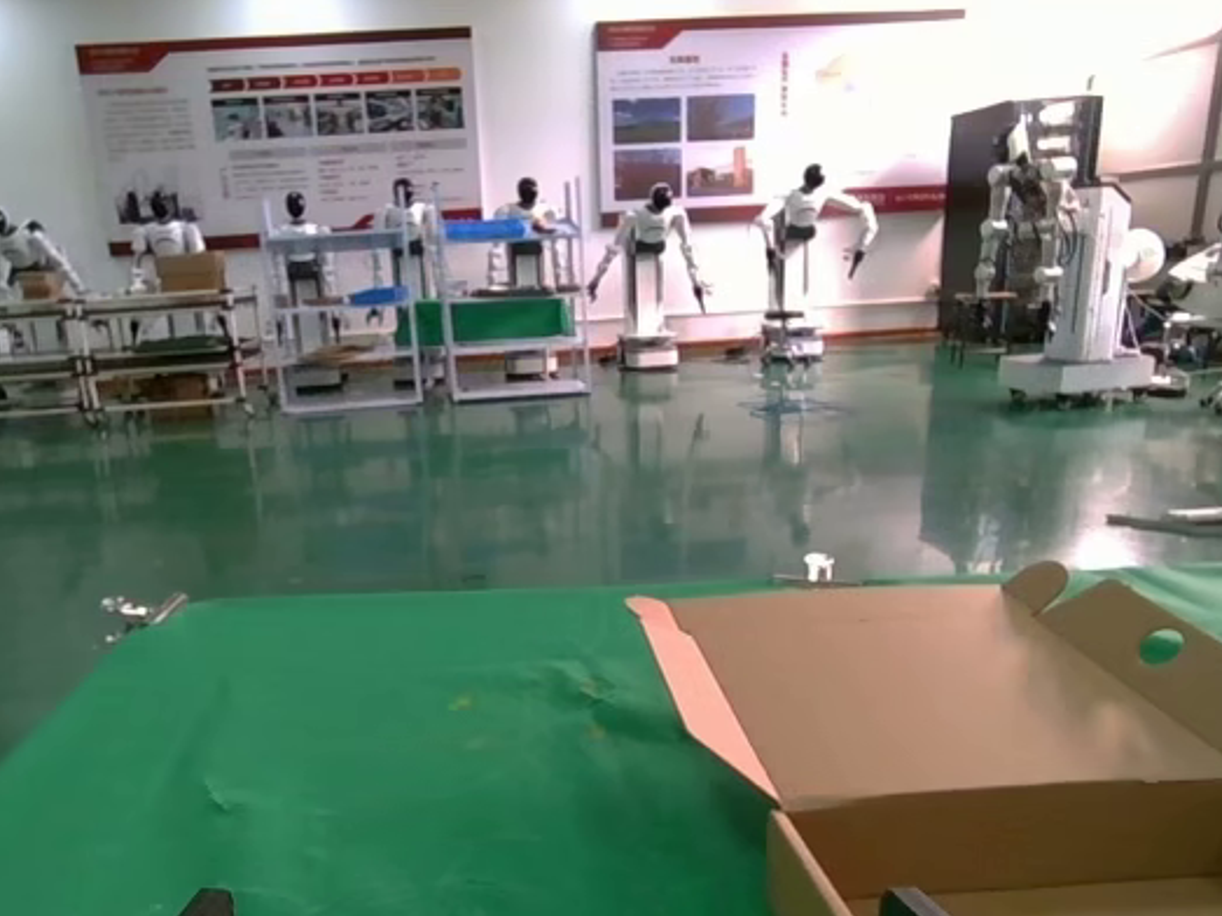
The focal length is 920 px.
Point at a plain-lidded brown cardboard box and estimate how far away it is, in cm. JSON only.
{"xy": [181, 272], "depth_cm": 521.7}
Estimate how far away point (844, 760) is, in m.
0.470
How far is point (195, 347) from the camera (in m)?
5.312
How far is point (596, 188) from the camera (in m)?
5.857
